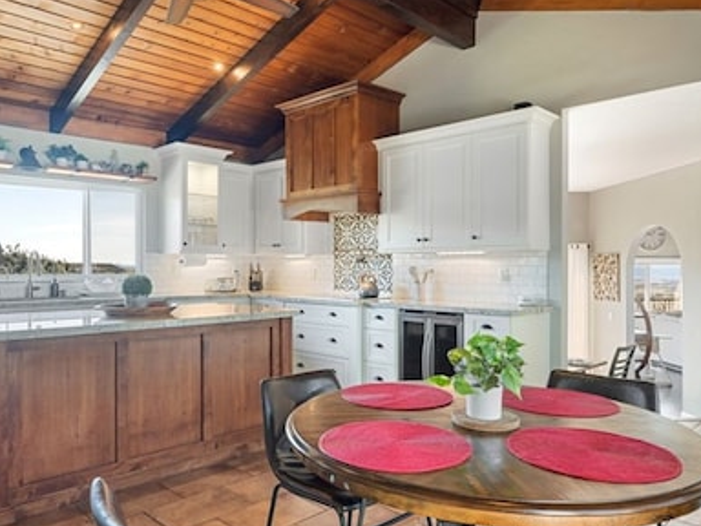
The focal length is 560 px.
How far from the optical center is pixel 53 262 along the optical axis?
5.61m

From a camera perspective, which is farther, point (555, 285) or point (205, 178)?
point (205, 178)

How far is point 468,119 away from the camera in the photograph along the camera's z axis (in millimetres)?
5182

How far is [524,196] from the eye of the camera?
4467 mm

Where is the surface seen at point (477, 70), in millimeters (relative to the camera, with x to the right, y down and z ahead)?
(1146, -1757, 5177)

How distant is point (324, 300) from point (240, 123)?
2.64 meters

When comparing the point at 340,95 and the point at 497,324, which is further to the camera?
the point at 340,95

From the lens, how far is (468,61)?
5.23 meters

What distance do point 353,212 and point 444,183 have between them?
918 millimetres

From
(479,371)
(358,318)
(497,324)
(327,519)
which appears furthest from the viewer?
(358,318)

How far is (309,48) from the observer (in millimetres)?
5601

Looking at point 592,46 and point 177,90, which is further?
point 177,90

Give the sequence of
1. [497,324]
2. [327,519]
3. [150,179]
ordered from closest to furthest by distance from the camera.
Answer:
[327,519]
[497,324]
[150,179]

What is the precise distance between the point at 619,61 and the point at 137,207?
495cm

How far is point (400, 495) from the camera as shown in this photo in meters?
1.30

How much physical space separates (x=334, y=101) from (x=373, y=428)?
4341 mm

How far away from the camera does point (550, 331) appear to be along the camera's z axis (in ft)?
15.3

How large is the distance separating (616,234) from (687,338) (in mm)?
1974

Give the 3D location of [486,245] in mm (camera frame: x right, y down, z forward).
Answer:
(1109, -142, 4666)

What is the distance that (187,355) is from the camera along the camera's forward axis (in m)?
3.49

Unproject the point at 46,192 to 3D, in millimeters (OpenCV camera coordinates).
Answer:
(-3154, -728, 5613)

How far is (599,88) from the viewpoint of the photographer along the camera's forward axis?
452cm

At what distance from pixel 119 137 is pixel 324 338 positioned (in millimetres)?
3212
